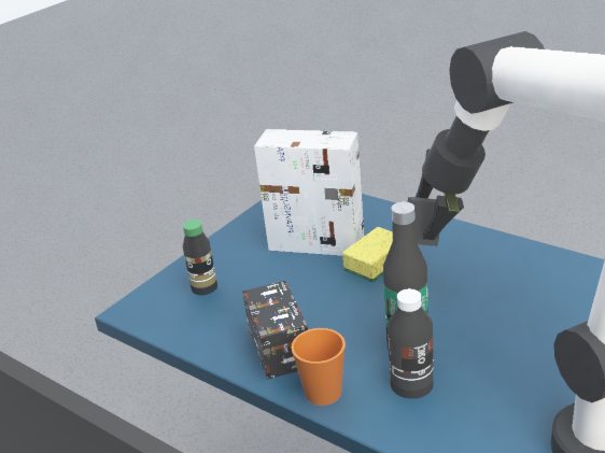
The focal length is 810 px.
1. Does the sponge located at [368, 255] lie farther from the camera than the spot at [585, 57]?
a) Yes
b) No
a
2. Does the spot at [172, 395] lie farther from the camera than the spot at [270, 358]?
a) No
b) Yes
b
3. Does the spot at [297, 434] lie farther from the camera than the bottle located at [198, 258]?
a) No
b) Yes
b
